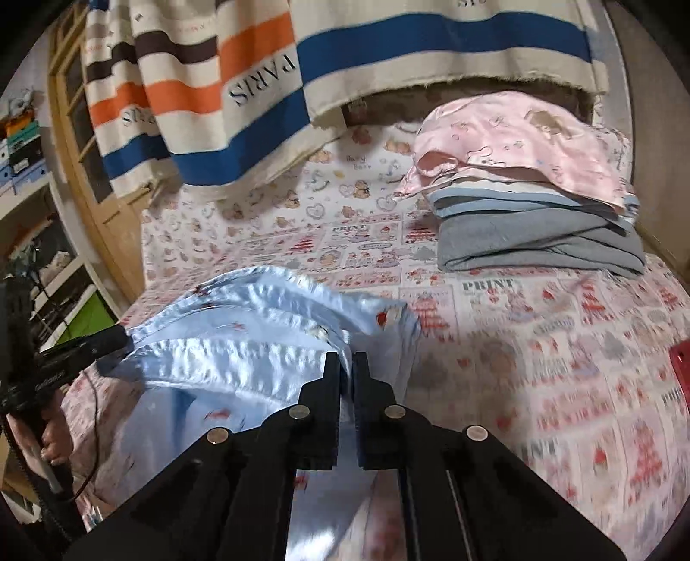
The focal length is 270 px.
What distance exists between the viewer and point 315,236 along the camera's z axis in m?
0.420

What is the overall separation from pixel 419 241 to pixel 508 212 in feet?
0.427

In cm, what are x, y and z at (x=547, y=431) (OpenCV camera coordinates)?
(12.9, 9.0, 11.4)

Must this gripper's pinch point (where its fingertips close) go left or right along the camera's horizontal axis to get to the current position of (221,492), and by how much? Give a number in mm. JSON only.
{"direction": "left", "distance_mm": 31}

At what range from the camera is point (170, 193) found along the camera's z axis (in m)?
0.511

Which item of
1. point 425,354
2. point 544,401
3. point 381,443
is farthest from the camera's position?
point 425,354

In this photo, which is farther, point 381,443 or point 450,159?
point 450,159

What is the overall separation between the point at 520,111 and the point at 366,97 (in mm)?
319

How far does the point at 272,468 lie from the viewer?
0.170ft

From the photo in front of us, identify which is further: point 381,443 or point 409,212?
point 409,212

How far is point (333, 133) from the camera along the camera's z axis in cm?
37.1

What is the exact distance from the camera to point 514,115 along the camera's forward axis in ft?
0.627

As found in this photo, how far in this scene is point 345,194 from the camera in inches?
17.64

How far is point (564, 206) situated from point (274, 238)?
0.441 meters

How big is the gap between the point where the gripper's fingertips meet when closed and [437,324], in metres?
0.117

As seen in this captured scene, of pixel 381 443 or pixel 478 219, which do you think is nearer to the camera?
pixel 381 443

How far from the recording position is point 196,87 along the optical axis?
1.004ft

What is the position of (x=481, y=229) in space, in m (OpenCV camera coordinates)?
(0.135, -0.060, 0.232)

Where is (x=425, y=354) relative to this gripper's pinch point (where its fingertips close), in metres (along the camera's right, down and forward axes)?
(0.061, 0.013, 0.067)

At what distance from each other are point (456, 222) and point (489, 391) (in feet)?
0.555

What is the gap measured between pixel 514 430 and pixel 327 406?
13.1 cm

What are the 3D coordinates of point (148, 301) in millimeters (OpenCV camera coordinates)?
(-389, 22, 421)

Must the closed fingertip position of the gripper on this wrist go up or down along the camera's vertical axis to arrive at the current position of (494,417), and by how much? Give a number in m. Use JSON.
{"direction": "down", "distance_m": 0.045}

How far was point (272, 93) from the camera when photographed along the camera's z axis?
1.034 feet

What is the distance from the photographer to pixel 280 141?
372mm

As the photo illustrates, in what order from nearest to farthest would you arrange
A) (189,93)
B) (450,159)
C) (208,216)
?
(450,159) → (189,93) → (208,216)

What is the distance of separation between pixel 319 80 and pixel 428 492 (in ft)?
1.216
